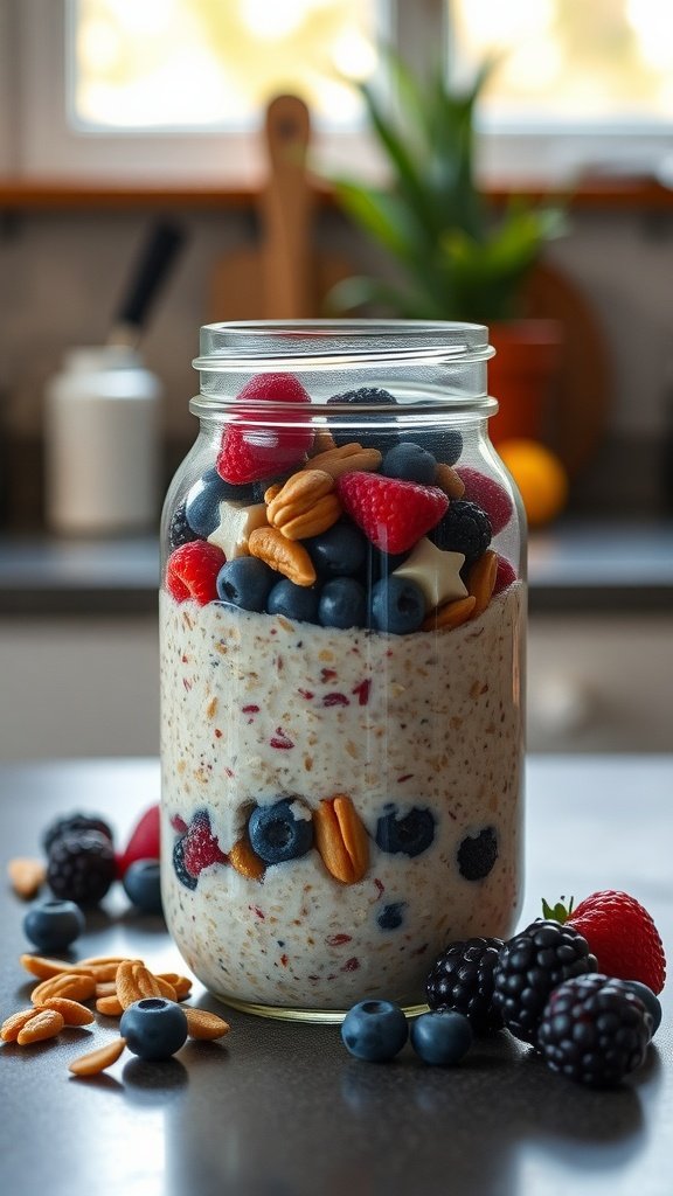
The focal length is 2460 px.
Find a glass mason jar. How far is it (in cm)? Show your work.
Position in the image: (338, 665)
Endpoints: (328, 1019), (352, 320)
Size in the image = √((352 − 328)² + (1019 − 320)²) = 699 px
Real size ≈ 15.8 cm
Depth = focal length × real size ÷ size in the image = 2460 × 15.8 ÷ 699 = 55.6 cm
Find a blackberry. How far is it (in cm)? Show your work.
Position in the image: (536, 973)
Endpoints: (505, 1024), (568, 926)
Size in the image = √((568 − 505)² + (1024 − 926)²) = 117 px
Real size ≈ 2.6 cm
Depth = focal length × real size ÷ size in the image = 2460 × 2.6 ÷ 117 = 54.7 cm
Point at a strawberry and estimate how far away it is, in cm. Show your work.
Position in the image: (618, 936)
Endpoints: (542, 902), (665, 977)
Size in the image = √((665 − 542)² + (977 − 902)²) = 144 px
Real size ≈ 3.3 cm
Depth = focal length × real size ÷ size in the image = 2460 × 3.3 ÷ 144 = 56.4 cm
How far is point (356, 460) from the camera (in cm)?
54.3
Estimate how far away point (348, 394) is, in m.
0.555
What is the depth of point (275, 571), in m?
0.543
